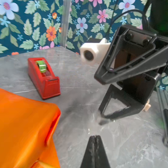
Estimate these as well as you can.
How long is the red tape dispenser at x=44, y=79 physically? 16 cm
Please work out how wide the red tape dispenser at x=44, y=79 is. 8 cm
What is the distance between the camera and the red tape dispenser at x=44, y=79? 30 cm
